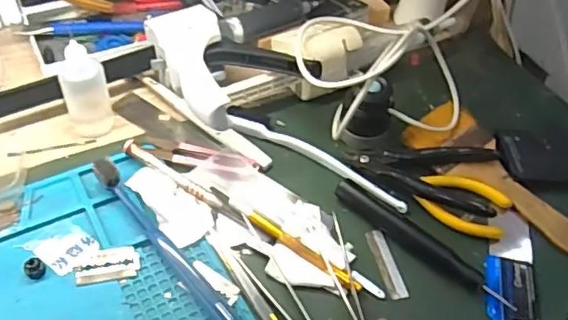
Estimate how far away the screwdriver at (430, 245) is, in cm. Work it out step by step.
Edges: (336, 186), (514, 312)
True size parallel to the image plane ~ 15.8 cm
Size in the image = sqrt((514 - 336)**2 + (312 - 186)**2) = 218 px
Focal length ~ 550 px
Depth = focal length * true size / size in the image = 550 * 15.8 / 218 = 39.9 cm
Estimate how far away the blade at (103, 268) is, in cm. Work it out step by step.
Edges: (74, 270), (140, 260)
True size parallel to the image plane ~ 4.6 cm
Size in the image = sqrt((140 - 74)**2 + (270 - 260)**2) = 67 px
Depth = focal length * true size / size in the image = 550 * 4.6 / 67 = 37.8 cm
